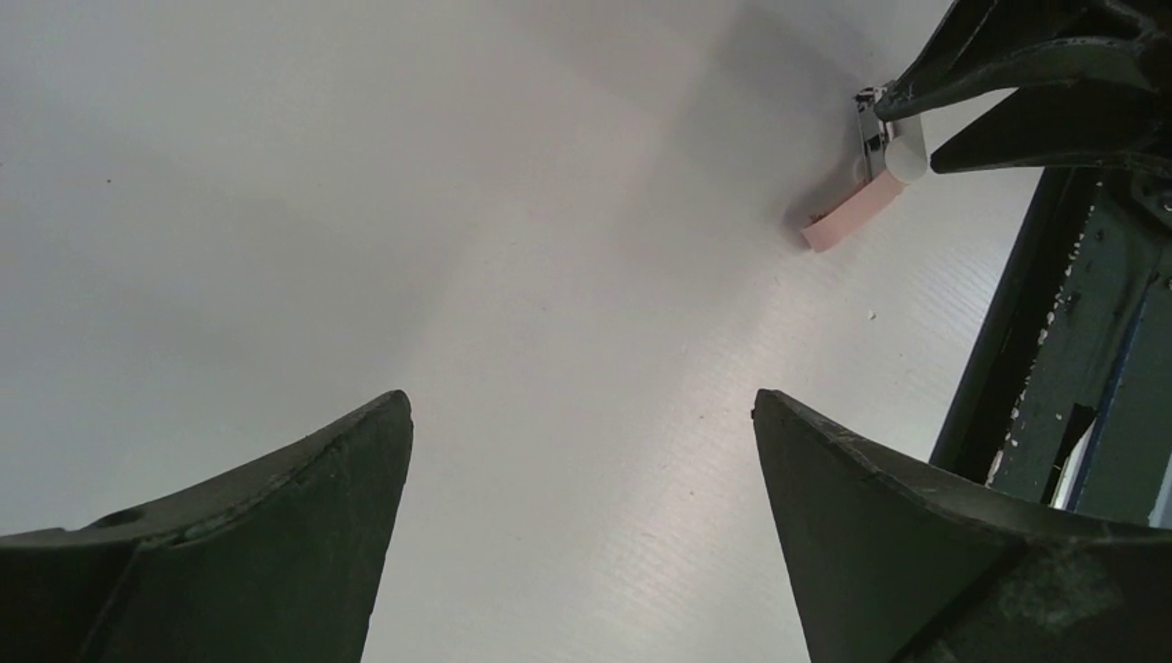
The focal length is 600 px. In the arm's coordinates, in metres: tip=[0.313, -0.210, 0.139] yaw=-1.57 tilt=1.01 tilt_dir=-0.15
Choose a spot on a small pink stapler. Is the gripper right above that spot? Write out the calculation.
Small pink stapler: pixel (893, 138)
Going straight down, the gripper lands at: (517, 404)
Error right in the picture ≈ 0.194 m
Error up in the picture ≈ 0.138 m
Picture right, in the arm's axes = (cos(yaw), sin(yaw)) = (cos(-1.57), sin(-1.57)) = (0.001, -1.000)
Picture up, in the arm's axes = (-sin(yaw), cos(yaw)) = (1.000, 0.001)
Move = error right × picture right + error up × picture up = 0.194 × (0.001, -1.000) + 0.138 × (1.000, 0.001) = (0.138, -0.194) m
Goal = tip + move = (0.313, -0.210) + (0.138, -0.194) = (0.451, -0.404) m
Length of the move = √(0.138² + (-0.194)²) = 0.238 m
Lined up (within 0.02 m)? 0.238 ≥ 0.02, so no
